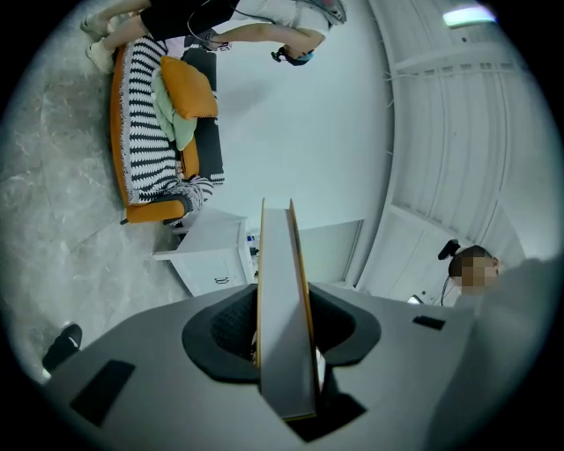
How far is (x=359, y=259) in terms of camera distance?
2277mm

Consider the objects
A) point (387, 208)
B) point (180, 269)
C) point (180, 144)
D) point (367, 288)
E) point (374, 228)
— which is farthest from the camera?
point (367, 288)

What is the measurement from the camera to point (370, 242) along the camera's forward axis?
2080mm

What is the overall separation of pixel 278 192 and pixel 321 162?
0.559 m

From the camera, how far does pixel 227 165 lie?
3.615 feet

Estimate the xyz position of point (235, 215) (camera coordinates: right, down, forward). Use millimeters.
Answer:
(-471, -74, 1325)

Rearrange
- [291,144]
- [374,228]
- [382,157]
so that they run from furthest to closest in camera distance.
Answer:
[374,228] → [382,157] → [291,144]

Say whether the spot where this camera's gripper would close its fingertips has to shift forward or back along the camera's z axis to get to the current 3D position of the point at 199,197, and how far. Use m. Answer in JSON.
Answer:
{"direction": "forward", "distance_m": 0.628}

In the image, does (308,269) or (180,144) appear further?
(308,269)

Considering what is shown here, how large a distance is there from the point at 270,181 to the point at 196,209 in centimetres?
75.1

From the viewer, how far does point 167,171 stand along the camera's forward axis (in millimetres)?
621

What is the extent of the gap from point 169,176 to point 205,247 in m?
0.571

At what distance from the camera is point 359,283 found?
7.931 feet

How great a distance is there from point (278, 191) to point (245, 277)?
0.888 m

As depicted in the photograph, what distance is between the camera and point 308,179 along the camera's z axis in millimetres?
1350

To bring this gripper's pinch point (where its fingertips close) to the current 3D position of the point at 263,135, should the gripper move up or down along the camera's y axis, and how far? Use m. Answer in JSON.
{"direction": "up", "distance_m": 0.837}

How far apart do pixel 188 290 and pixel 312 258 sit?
6.020ft

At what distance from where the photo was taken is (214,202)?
1216 mm

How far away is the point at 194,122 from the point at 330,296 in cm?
108.0

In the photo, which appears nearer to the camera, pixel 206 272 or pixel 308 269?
pixel 206 272

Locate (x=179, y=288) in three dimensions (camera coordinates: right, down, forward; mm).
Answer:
(-1019, 660, 1055)

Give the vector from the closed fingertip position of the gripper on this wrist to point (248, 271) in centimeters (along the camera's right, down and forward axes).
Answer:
(-28.7, 36.9, 97.2)

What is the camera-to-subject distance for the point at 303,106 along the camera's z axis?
1009 millimetres

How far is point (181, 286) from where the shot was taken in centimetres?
111.0

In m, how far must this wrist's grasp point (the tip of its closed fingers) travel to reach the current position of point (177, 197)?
0.721

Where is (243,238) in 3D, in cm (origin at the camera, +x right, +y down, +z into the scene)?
(-31.1, 12.9, 106.3)

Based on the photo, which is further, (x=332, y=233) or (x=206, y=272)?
(x=332, y=233)
